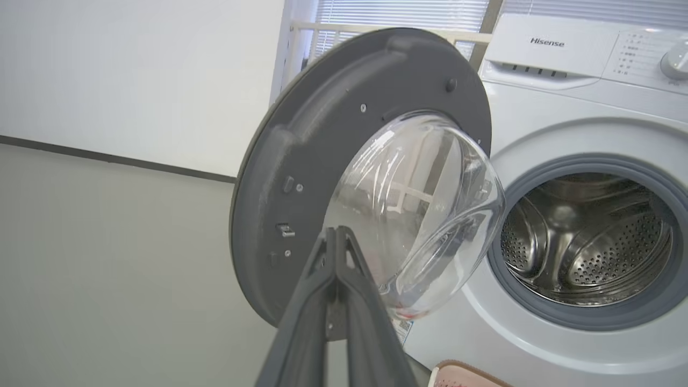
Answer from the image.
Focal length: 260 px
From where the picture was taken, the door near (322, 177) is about 24.4 centimeters away.
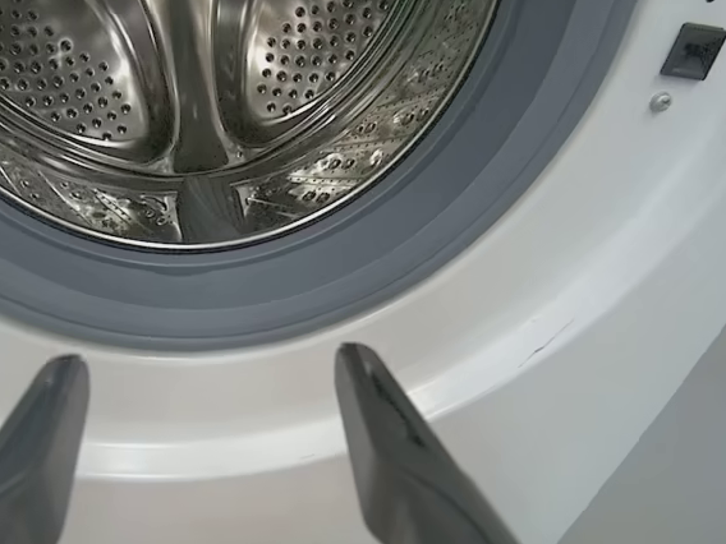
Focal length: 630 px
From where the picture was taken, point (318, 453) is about 33.6 centimeters away.
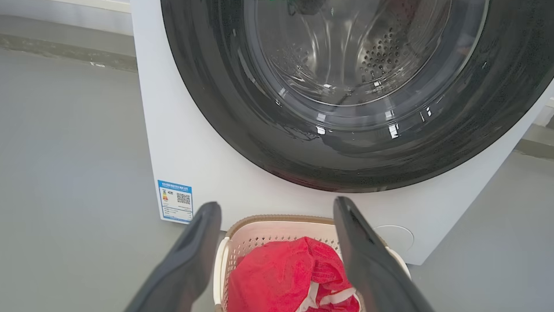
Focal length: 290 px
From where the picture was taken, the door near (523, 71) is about 31.4 centimeters away.
